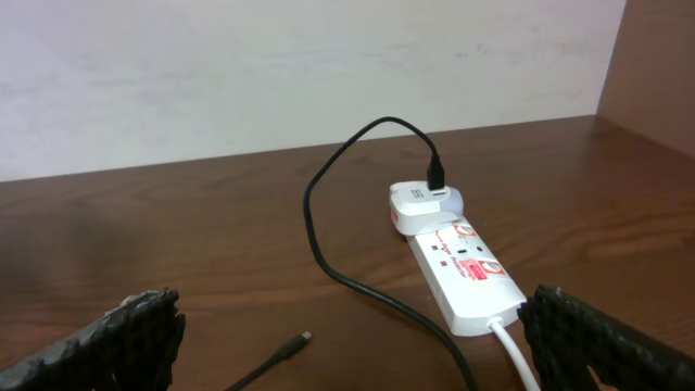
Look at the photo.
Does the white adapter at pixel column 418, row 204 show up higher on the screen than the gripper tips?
Yes.
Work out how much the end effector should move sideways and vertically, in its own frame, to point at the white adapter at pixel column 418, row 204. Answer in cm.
To center the white adapter at pixel column 418, row 204 on the tool axis, the gripper moves 7.1 centimetres right and 8.1 centimetres down.
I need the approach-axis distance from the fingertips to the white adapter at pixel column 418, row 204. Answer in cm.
23.5 centimetres ahead.
